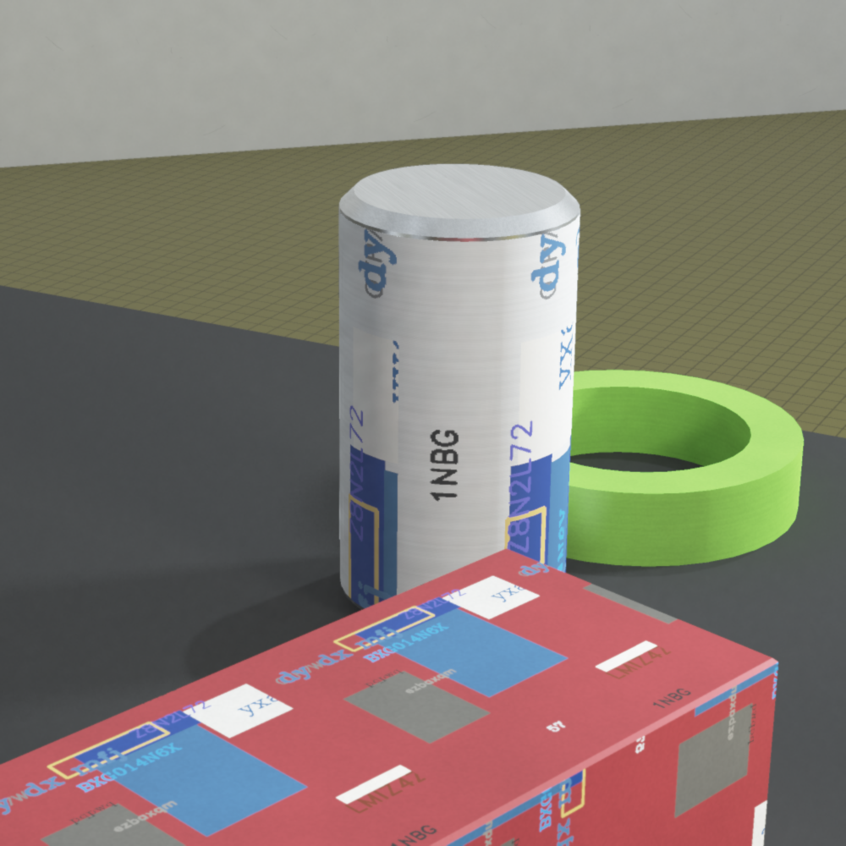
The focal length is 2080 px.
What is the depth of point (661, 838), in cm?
35.9
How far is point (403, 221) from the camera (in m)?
0.546
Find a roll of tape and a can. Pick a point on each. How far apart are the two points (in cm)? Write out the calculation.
Roll of tape: pixel (680, 501), depth ≈ 62.6 cm
Can: pixel (453, 372), depth ≈ 55.5 cm
Difference across the image ≈ 7.8 cm
Depth difference = 62.6 − 55.5 = 7.1 cm
Distance = √(difference across the image² + depth difference²) = √(7.8² + 7.1²) = 10.5 cm
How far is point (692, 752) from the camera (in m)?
0.359
